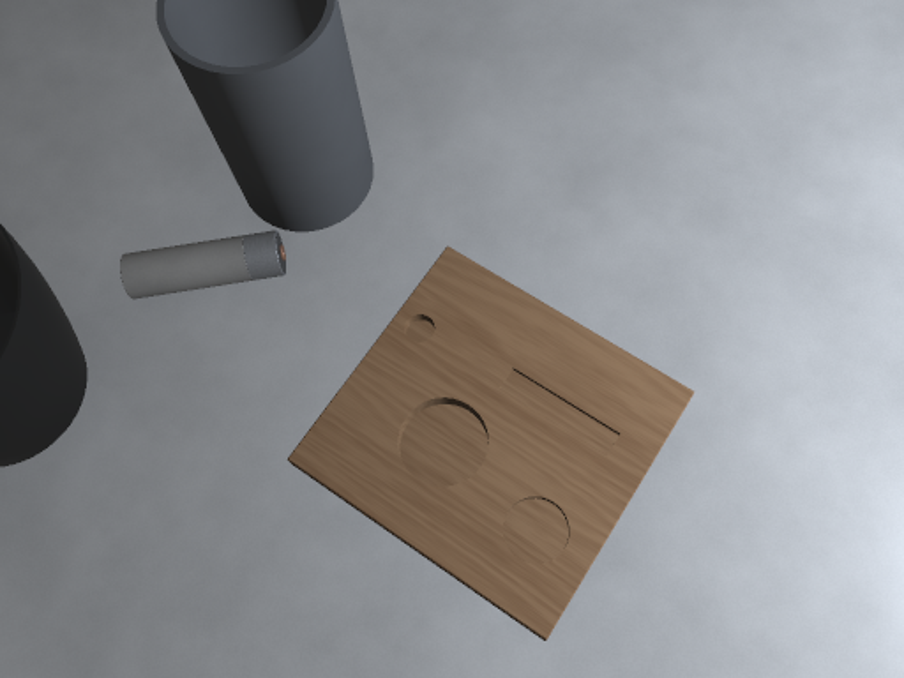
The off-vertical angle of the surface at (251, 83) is 0 deg.
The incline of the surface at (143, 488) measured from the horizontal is 0 deg.
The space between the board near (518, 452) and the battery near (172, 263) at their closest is 6 cm.
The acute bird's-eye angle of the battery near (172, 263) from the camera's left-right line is 9 deg.
